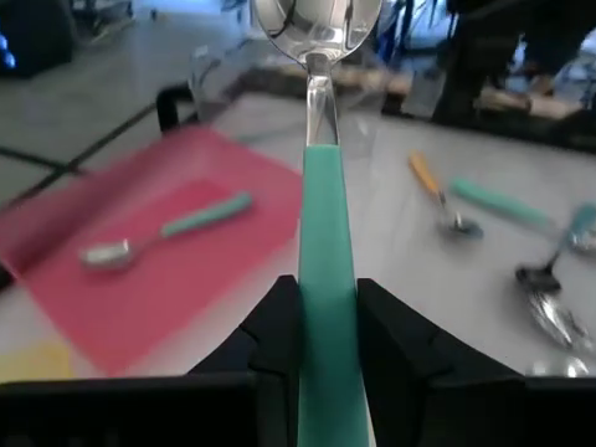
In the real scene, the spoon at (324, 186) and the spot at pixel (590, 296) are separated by 0.38 meters, point to point.
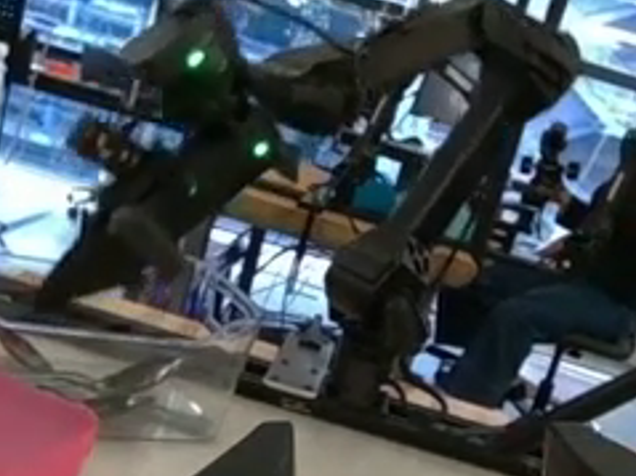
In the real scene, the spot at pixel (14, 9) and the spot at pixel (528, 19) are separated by 3.49 meters, point to point.
